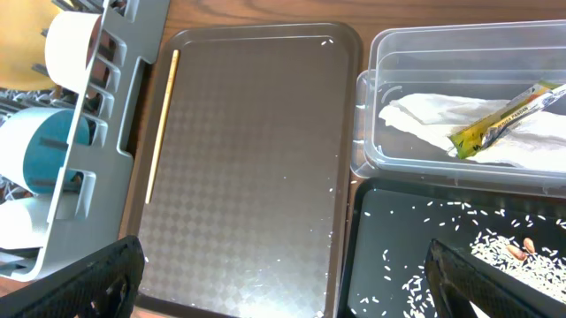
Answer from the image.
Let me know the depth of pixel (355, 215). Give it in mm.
about 344mm
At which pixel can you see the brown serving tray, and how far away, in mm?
(256, 177), 383mm
